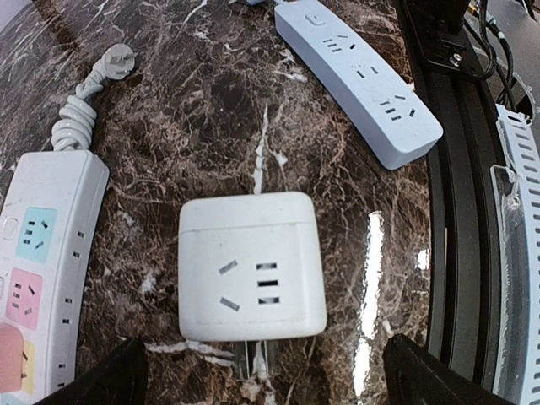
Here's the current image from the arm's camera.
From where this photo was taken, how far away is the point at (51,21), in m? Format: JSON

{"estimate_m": 0.308}

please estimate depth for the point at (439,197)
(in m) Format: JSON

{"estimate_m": 0.170}

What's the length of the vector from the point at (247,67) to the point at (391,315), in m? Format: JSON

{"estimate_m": 0.209}

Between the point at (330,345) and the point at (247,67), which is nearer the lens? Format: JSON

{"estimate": "point at (330,345)"}

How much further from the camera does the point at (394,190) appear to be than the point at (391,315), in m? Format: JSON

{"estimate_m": 0.028}

